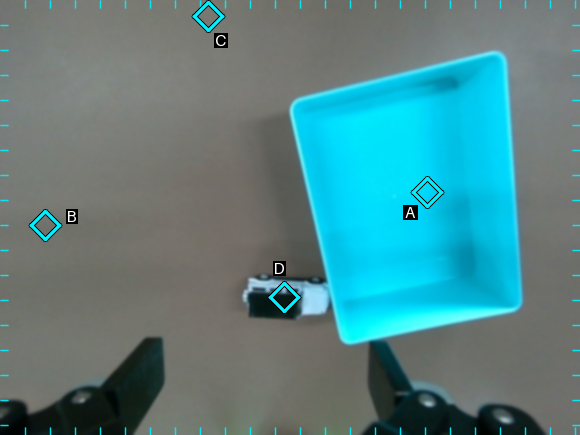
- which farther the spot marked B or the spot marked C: the spot marked B
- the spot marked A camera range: 0.515 meters
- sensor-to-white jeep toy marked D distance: 0.513 meters
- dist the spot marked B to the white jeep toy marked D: 0.383 meters
